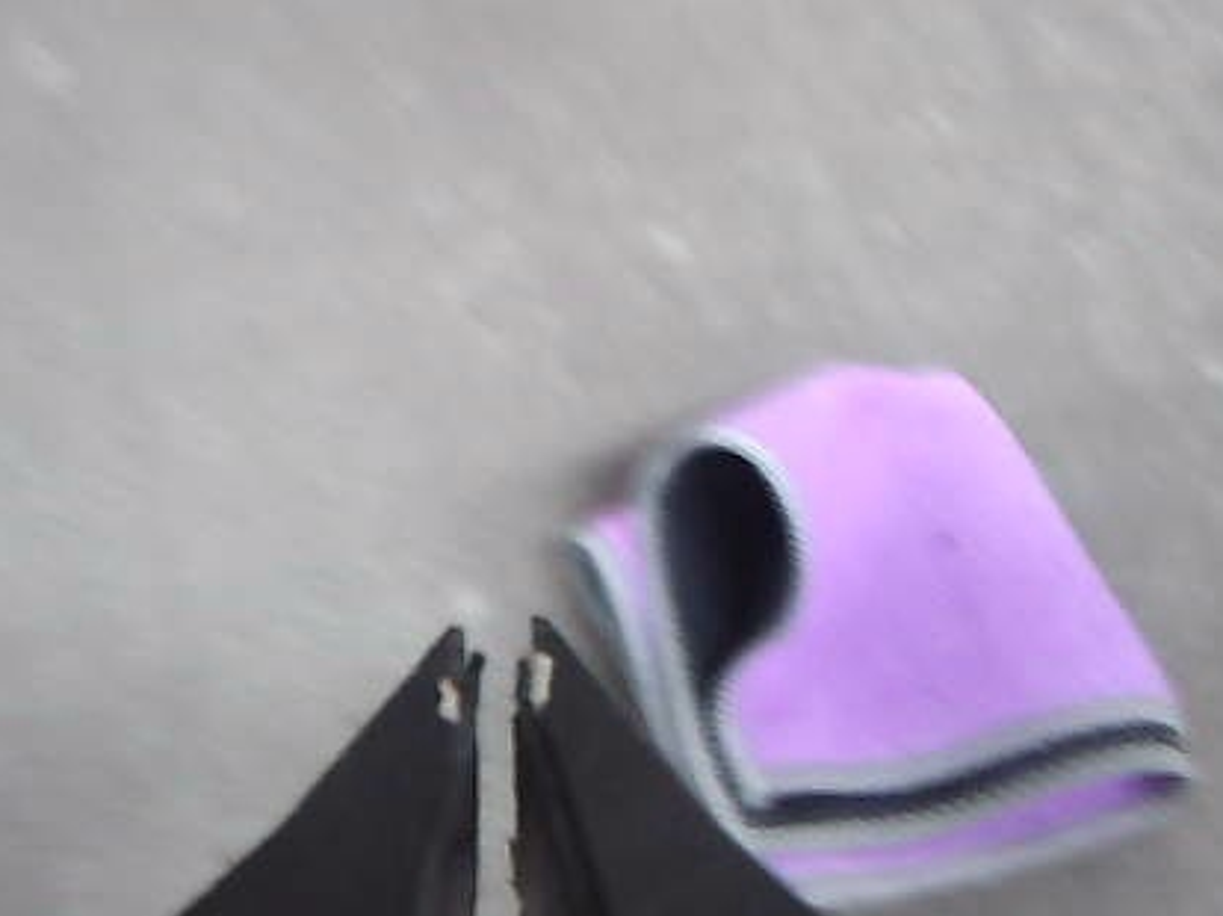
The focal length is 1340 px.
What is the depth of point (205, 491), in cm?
36.6
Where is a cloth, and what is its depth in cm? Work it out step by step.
Location: (881, 657)
Opposite edges: (730, 409), (1007, 870)
Size in the image = √((1007 - 730)² + (870 - 409)²) = 538 px
Physical size ≈ 12.5 cm
Distance = focal length × physical size / size in the image = 1340 × 12.5 / 538 = 31.1 cm
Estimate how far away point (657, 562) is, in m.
0.340
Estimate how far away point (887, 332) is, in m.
0.425
